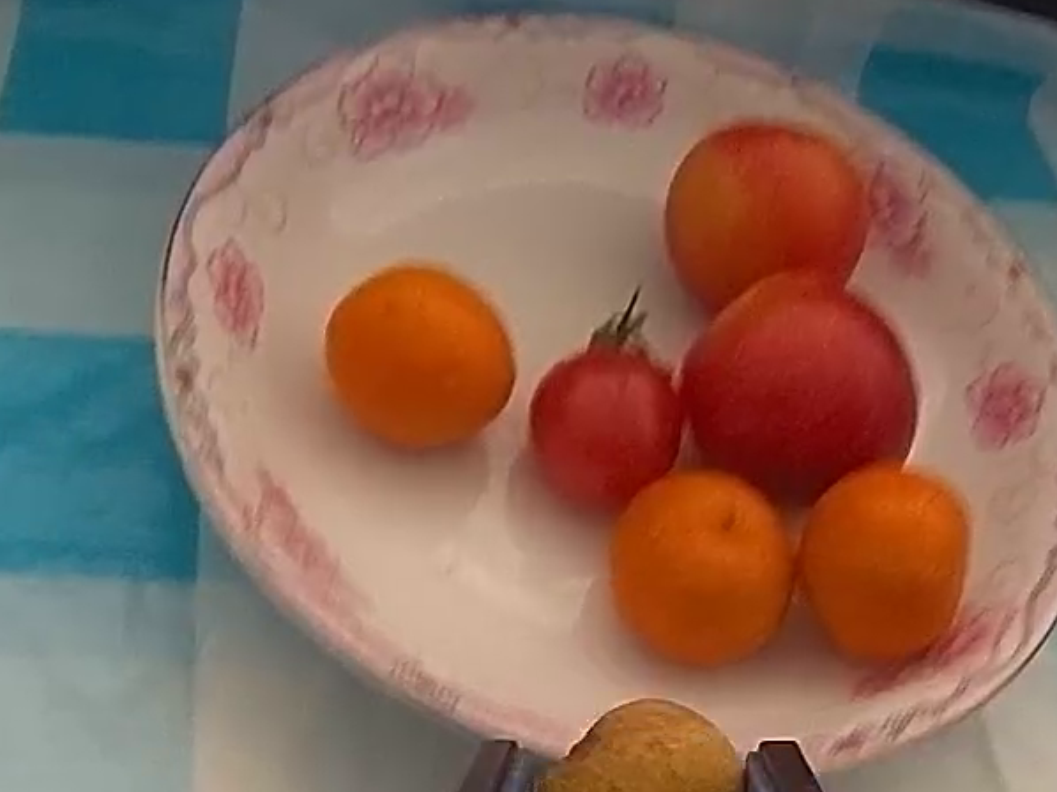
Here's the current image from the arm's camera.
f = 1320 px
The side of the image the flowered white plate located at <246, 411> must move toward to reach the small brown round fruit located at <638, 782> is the right.
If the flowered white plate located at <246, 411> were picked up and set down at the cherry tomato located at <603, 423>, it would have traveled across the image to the right.
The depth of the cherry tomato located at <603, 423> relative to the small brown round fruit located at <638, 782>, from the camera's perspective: farther.
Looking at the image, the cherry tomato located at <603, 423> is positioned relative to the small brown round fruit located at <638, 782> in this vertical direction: up.
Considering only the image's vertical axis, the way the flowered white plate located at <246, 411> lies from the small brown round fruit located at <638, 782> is up.
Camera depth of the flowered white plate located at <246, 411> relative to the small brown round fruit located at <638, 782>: farther.
